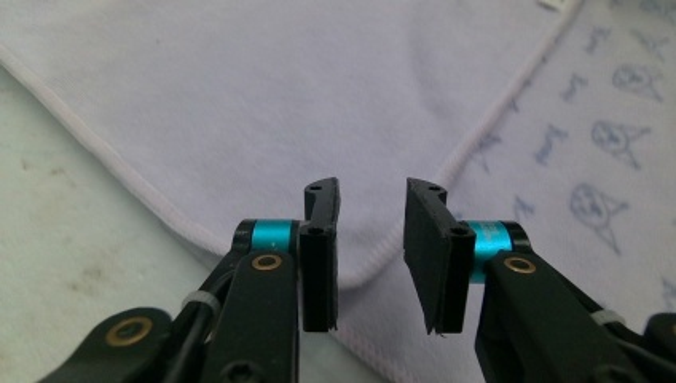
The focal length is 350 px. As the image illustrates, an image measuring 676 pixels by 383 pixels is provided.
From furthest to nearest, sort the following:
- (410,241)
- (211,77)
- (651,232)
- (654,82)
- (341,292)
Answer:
(654,82) → (211,77) → (651,232) → (341,292) → (410,241)

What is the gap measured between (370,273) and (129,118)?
0.133 meters

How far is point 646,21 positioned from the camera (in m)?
0.241

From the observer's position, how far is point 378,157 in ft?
0.525

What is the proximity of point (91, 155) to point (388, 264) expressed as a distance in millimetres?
136

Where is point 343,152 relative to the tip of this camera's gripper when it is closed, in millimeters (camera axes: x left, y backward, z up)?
(7, -47, 26)

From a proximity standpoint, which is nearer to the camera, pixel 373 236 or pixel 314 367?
pixel 314 367

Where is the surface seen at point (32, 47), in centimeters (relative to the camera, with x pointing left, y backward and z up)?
(16.6, -18.7, 7.9)

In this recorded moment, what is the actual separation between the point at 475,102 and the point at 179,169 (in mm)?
151

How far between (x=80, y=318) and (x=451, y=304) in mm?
119

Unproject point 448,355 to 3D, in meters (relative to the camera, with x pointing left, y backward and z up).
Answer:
(-0.037, -0.115, -0.055)

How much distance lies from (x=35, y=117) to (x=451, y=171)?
19.5 cm

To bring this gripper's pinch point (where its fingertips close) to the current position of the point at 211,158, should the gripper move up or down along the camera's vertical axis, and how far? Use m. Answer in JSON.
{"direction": "up", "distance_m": 0.022}

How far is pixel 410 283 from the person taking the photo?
0.128m

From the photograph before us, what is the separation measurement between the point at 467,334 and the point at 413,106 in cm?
11.5

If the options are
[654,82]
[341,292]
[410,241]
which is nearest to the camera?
[410,241]

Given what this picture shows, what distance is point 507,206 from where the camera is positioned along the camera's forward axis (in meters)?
0.149

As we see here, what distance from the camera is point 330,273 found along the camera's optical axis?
0.245 ft

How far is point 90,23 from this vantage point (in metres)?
0.203

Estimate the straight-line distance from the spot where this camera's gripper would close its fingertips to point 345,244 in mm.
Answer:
26

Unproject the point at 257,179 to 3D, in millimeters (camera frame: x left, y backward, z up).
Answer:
(35, -149, 5)

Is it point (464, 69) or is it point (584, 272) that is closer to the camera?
point (584, 272)

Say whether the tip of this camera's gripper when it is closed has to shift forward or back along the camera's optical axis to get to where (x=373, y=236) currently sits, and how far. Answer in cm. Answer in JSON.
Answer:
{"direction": "forward", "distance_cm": 2.4}

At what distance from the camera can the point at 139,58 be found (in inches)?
7.39

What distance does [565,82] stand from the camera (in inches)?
7.82

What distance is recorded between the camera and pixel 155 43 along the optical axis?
0.195 meters

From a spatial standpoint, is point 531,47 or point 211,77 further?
point 531,47
